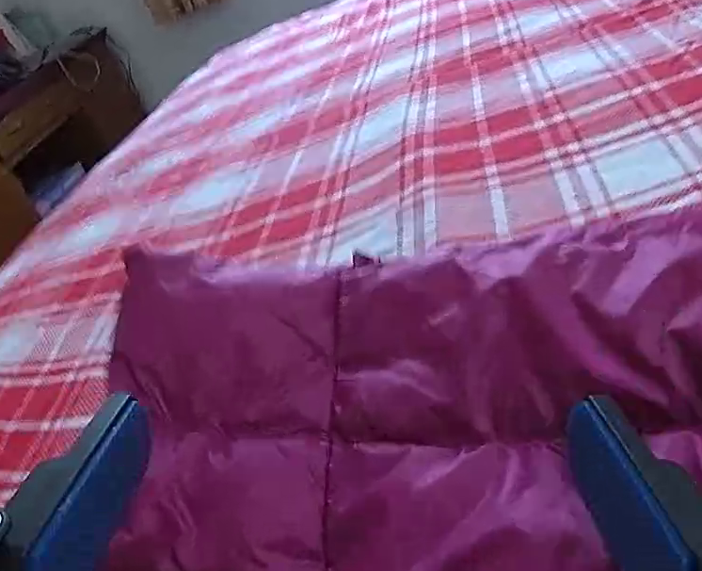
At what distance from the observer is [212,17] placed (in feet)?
6.338

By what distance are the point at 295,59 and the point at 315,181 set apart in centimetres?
44.9

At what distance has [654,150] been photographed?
0.274 meters

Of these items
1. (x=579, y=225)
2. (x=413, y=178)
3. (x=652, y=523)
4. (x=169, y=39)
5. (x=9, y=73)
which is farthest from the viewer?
(x=169, y=39)

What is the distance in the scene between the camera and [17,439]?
0.309 m

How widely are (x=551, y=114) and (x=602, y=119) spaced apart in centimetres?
4.0

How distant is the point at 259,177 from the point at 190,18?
1.802 m

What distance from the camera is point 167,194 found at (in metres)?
0.542

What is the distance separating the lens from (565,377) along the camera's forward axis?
16.4 cm

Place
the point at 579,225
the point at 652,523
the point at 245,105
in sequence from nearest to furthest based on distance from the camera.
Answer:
the point at 652,523
the point at 579,225
the point at 245,105

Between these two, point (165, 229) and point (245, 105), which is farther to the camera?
point (245, 105)

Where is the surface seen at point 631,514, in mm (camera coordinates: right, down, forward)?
(44, 37, 80)

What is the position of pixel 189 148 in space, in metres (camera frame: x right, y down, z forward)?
(-0.189, -0.157, 0.644)

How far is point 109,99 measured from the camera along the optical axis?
1996 millimetres

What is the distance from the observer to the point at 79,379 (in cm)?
33.6

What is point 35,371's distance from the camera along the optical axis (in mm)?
366

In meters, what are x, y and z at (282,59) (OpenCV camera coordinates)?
(-0.104, -0.340, 0.828)

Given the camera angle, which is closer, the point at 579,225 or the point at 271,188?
the point at 579,225

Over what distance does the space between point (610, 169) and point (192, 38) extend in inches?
81.09

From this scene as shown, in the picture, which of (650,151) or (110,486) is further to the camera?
(650,151)

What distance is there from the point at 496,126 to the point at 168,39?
2.002 metres

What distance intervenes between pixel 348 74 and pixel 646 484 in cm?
59.2

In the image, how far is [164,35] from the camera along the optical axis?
6.542 ft
